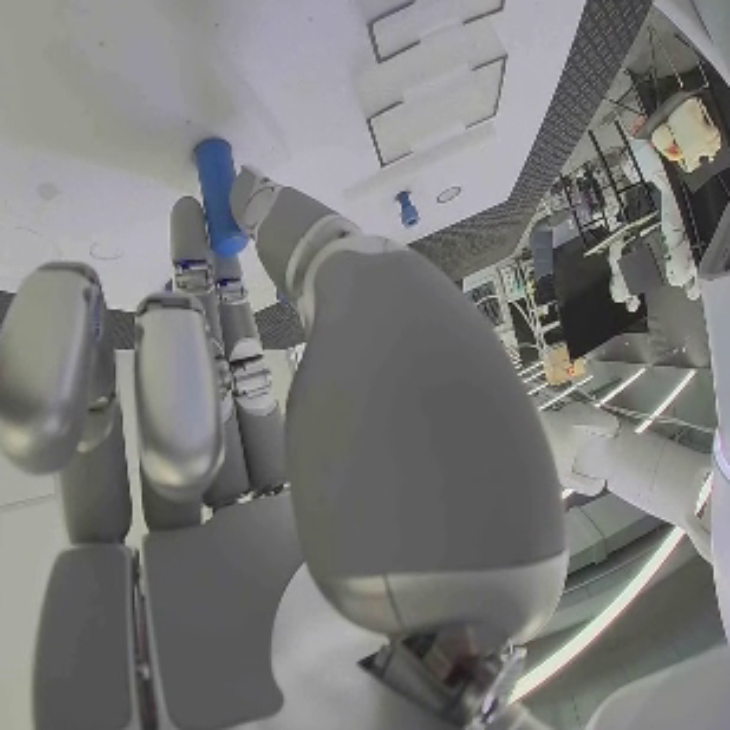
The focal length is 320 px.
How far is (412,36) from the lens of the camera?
0.305 feet

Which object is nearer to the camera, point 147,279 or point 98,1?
point 98,1

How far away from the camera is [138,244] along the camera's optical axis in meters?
0.166

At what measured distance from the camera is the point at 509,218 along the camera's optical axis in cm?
39.9

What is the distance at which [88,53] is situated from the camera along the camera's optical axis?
5.5 cm

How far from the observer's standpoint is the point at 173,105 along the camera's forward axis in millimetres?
92

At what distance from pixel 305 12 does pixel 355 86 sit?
41 millimetres

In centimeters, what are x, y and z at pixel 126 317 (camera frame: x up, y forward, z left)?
(3.2, 26.6, 24.5)

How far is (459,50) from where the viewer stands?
101 mm

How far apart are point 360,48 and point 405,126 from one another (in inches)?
1.53

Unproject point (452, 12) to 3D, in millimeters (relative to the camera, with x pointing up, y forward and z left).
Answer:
(100, 86, -38)

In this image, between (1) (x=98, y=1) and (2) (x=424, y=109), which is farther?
(2) (x=424, y=109)

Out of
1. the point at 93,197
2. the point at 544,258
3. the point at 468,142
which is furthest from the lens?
the point at 544,258

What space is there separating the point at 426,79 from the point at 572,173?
255.6 centimetres

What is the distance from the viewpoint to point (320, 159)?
0.162 meters

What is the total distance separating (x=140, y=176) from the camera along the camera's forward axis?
0.381ft

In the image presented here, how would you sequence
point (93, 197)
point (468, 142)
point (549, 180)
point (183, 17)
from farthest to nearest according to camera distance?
point (549, 180)
point (468, 142)
point (93, 197)
point (183, 17)

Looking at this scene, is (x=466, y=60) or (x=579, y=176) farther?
(x=579, y=176)

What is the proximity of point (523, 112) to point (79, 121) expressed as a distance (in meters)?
0.256

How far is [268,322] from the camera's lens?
19.59 inches

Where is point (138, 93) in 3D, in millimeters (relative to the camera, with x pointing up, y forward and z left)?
(80, 79, 83)

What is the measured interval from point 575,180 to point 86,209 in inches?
104.95

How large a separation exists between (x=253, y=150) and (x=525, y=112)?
7.21 inches
